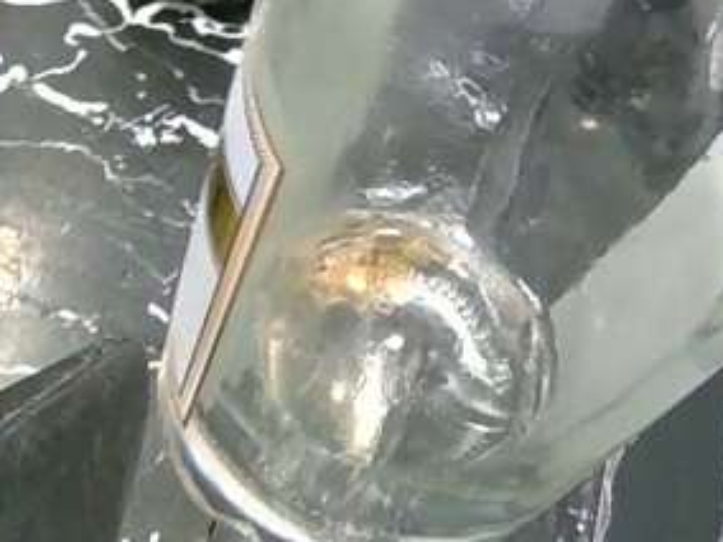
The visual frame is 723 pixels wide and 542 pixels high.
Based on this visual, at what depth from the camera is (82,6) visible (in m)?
0.393

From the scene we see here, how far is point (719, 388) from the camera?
419mm

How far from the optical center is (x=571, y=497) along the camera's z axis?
0.380 m

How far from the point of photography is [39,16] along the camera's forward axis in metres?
0.386

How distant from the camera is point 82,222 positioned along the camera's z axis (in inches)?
14.13

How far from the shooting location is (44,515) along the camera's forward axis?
11.5cm

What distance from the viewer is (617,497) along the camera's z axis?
0.384 metres

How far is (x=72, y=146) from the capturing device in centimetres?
36.9

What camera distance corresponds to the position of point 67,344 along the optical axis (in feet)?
1.119

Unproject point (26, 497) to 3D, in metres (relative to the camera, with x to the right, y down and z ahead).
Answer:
(-0.036, 0.024, 0.111)
